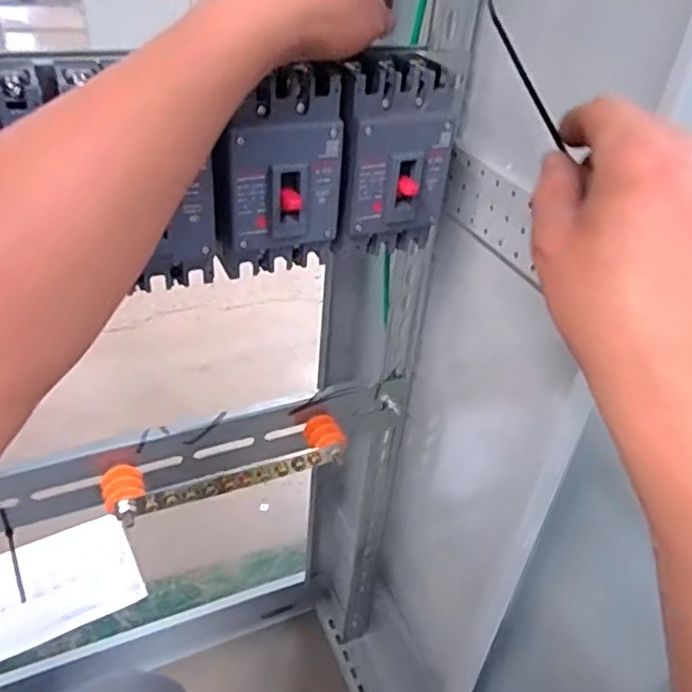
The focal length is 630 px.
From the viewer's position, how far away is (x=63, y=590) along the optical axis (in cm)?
109.5

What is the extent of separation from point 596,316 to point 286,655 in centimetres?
95.3

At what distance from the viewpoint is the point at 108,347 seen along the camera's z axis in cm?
161.6

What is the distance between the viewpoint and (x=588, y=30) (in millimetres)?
473

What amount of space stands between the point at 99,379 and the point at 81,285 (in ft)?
4.29

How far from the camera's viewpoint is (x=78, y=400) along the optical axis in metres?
1.35

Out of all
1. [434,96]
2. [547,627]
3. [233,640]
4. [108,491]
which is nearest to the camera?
[434,96]

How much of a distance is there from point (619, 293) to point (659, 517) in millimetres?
90

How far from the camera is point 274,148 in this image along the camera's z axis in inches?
14.90

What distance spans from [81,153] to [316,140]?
169 mm

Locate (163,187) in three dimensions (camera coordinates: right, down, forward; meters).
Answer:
(-0.081, -0.071, 0.279)

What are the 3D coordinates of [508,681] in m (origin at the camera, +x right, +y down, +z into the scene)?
(0.208, 0.430, 0.803)

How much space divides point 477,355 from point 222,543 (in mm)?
720

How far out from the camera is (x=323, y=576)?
112.4cm

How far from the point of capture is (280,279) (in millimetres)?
1841

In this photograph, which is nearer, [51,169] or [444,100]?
[51,169]

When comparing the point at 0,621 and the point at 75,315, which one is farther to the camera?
the point at 0,621

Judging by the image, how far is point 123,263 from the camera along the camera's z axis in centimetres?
27.6

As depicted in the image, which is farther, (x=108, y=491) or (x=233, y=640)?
(x=233, y=640)

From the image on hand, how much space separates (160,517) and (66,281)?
0.97 metres

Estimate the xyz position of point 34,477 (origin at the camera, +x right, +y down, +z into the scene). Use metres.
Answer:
(-0.265, 0.112, 0.533)

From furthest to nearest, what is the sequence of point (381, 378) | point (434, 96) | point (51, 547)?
point (51, 547) → point (381, 378) → point (434, 96)

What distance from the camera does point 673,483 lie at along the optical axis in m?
0.24
